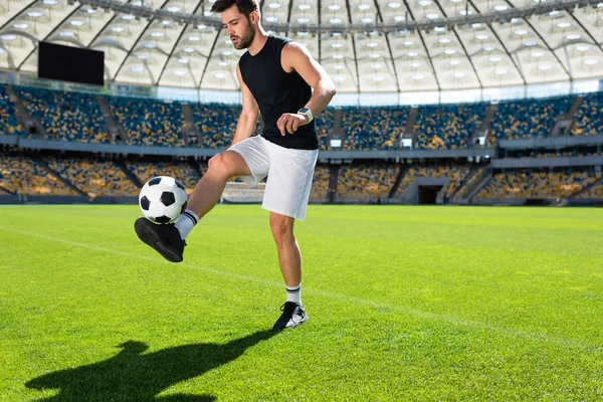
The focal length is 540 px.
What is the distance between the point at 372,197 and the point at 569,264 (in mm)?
43678

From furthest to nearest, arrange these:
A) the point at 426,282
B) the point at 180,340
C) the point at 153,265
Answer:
the point at 153,265
the point at 426,282
the point at 180,340

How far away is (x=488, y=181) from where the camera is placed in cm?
4856

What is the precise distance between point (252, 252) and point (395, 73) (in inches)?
1708

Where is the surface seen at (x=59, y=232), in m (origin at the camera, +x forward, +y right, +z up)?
(12.36, -5.52, -0.72)

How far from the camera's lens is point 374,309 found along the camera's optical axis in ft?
13.9

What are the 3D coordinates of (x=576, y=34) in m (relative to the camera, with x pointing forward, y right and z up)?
(38.06, 19.33, 11.70)

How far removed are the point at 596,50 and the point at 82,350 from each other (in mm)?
45504

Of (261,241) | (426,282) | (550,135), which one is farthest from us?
(550,135)

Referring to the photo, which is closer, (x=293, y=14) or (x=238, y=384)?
(x=238, y=384)

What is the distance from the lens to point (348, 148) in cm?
5516

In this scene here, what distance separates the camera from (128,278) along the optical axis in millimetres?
5746

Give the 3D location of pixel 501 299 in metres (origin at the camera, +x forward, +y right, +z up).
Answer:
(4.61, 1.71, -0.84)

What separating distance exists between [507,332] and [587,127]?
1967 inches

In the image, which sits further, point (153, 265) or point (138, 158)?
point (138, 158)

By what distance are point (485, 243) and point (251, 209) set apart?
22.0 m

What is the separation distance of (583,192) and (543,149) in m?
7.40

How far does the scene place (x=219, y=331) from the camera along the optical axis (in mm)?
3557

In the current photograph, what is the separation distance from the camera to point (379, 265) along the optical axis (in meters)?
6.95

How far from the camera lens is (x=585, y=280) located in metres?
5.73

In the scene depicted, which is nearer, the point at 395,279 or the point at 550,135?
the point at 395,279

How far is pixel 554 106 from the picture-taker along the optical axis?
50.0 meters

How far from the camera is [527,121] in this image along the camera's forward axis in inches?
2004
